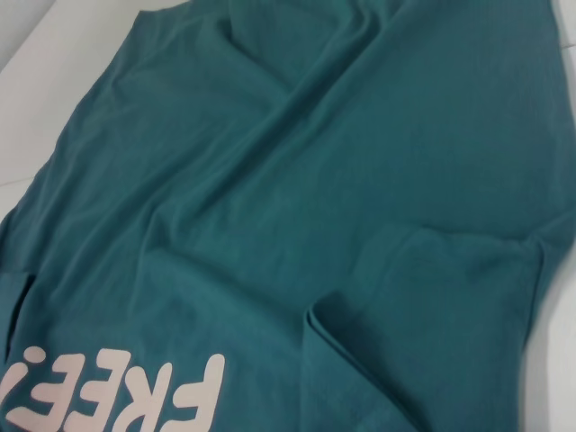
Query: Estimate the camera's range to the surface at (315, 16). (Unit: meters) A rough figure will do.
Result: 0.47 meters.
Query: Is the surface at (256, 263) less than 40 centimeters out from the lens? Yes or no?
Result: Yes.
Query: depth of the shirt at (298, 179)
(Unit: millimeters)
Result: 355 millimeters.
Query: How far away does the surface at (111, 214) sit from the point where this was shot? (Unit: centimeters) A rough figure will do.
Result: 44 centimeters.
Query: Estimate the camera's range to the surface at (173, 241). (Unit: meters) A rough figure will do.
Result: 0.38 meters.
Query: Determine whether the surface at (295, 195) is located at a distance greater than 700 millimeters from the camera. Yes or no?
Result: No.
